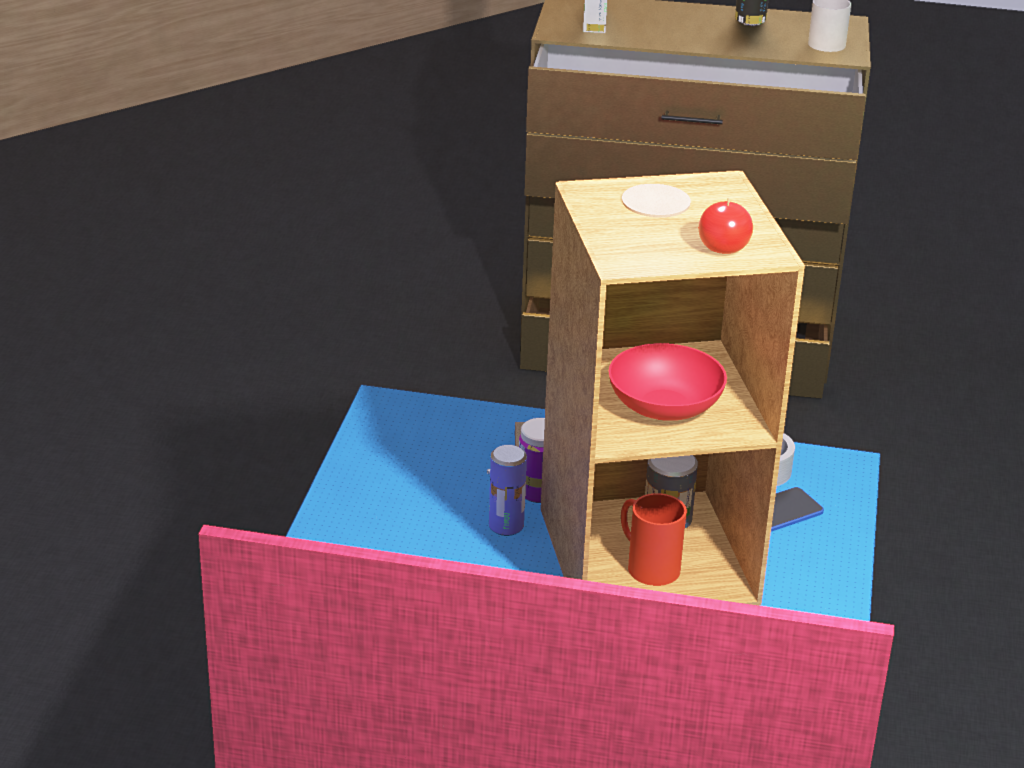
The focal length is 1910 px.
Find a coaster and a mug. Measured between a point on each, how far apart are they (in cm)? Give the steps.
Coaster: pixel (656, 200), depth ≈ 257.6 cm
Mug: pixel (655, 538), depth ≈ 271.1 cm
Offset across the image ≈ 46.6 cm
Depth offset = 271.1 - 257.6 = 13.5 cm
Distance = sqrt(offset across the image^2 + depth offset^2) = sqrt(46.6^2 + 13.5^2) = 48.5 cm
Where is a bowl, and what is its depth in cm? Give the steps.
Location: (667, 380)
Edge pixels: (610, 382), (725, 382)
Size in the image = 725 - 610 = 115 px
Real size ≈ 15.9 cm
Distance = focal length * real size / size in the image = 1910 * 15.9 / 115 = 264.1 cm
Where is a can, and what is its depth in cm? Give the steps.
Location: (507, 490)
Edge pixels: (506, 535), (508, 445)
Size in the image = sqrt((508 - 506)^2 + (535 - 445)^2) = 90 px
Real size ≈ 14.1 cm
Distance = focal length * real size / size in the image = 1910 * 14.1 / 90 = 299.2 cm
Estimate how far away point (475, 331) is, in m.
4.950
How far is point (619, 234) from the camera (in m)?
2.499
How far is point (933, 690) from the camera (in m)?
3.822
